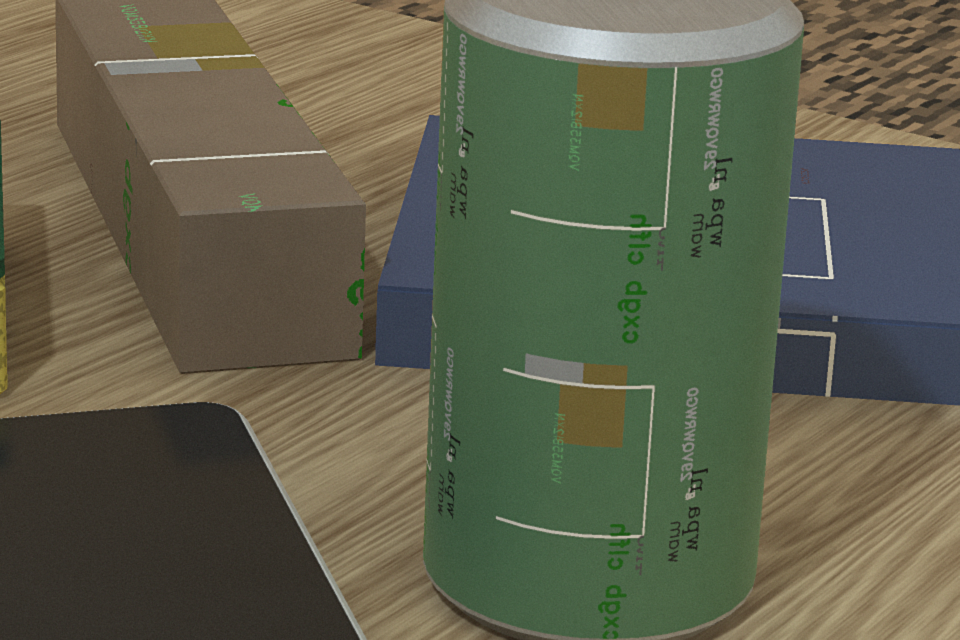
Operator: how far away is the can @ x=606, y=309 from the camera in this shot
Measure in centimetres. Round it.
Robot: Roughly 51 cm from the viewpoint.
Operator: which is deeper the spot at x=730, y=532 or the box @ x=210, y=186
Robot: The box @ x=210, y=186, I'd say.
Operator: Between the spot at x=375, y=212 and the spot at x=152, y=459, which is further from where the shot was taken?
Robot: The spot at x=375, y=212 lies farther out.
